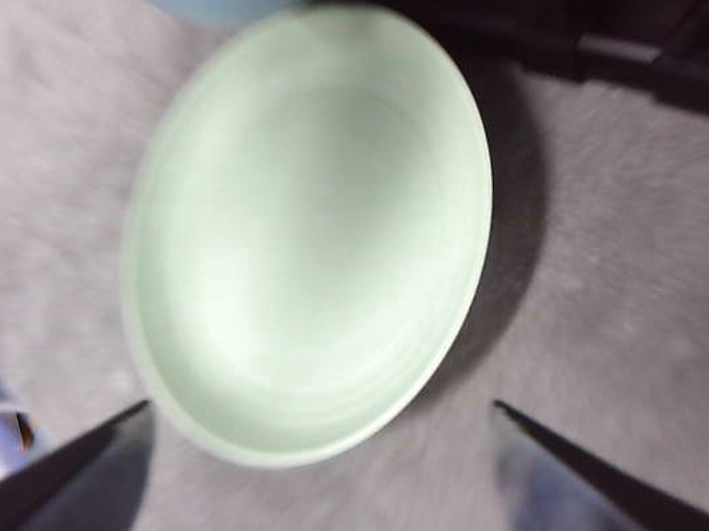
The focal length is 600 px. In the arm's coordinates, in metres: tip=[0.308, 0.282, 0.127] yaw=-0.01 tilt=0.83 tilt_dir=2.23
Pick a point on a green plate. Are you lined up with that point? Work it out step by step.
Green plate: at (305, 247)
Going straight down, the gripper lands at: (492, 432)
Offset right in the picture ≈ -0.083 m
Offset up in the picture ≈ 0.086 m
Picture right, in the arm's axes = (cos(yaw), sin(yaw)) = (cos(-0.01), sin(-0.01)) = (1.000, -0.010)
Picture up, in the arm's axes = (-sin(yaw), cos(yaw)) = (0.010, 1.000)
Move = offset right × picture right + offset up × picture up = -0.083 × (1.000, -0.010) + 0.086 × (0.010, 1.000) = (-0.082, 0.087) m
Goal = tip + move = (0.308, 0.282) + (-0.082, 0.087) = (0.226, 0.369) m
Length of the move = √((-0.082)² + 0.087²) = 0.120 m
Lined up (within 0.02 m)? 0.120 ≥ 0.02, so no
